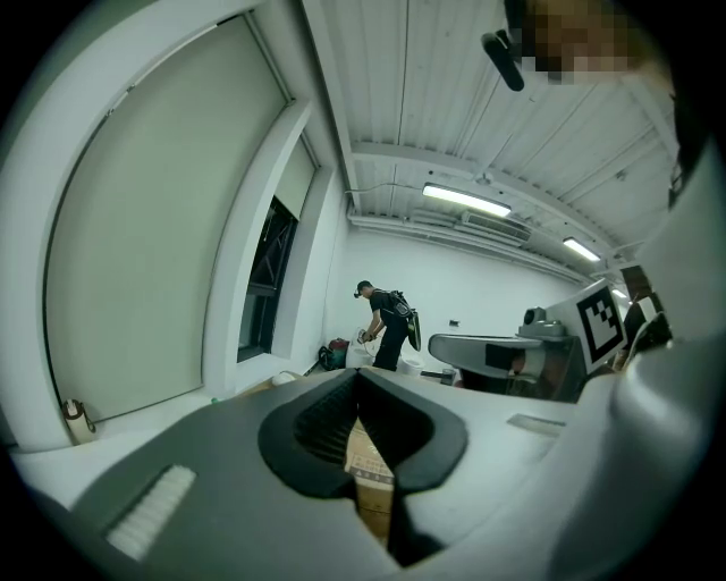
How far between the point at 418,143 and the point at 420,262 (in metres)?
2.03

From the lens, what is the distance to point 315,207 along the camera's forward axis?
68.36 inches

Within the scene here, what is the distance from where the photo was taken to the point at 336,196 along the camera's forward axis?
213.2 cm

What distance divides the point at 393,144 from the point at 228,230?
1.93 m

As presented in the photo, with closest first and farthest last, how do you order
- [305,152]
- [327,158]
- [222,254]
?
[222,254]
[305,152]
[327,158]

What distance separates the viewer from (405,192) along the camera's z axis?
2479 mm

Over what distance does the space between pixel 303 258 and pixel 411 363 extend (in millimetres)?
2038

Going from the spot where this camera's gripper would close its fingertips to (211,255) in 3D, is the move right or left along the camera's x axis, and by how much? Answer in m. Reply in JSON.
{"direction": "left", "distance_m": 0.850}

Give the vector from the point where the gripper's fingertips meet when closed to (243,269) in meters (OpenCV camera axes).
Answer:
(-0.650, -0.155, 0.719)

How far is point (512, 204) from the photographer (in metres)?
1.96

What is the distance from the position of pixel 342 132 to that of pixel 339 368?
3176mm

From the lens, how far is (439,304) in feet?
9.93

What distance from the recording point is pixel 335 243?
8.173 ft

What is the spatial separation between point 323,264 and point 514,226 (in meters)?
3.15

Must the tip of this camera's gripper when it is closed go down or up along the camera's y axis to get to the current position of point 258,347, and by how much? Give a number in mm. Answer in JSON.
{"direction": "down", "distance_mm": 567}

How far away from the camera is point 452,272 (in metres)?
3.07

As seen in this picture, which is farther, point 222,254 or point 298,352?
point 298,352

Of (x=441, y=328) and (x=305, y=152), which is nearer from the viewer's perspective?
(x=305, y=152)

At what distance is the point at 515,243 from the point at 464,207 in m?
1.24

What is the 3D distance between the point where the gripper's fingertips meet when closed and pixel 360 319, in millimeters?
3034

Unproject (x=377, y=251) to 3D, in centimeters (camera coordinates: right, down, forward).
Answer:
(31.7, -70.3, 320.8)

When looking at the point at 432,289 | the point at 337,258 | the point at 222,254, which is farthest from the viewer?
the point at 432,289

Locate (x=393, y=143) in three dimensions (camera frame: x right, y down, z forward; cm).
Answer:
(37.8, -168.0, 161.8)

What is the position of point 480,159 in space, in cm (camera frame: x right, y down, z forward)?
(136.2, -146.4, 142.9)

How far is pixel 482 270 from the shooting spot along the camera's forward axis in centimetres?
302.4

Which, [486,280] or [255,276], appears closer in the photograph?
[255,276]

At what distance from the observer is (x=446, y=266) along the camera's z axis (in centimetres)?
309.0
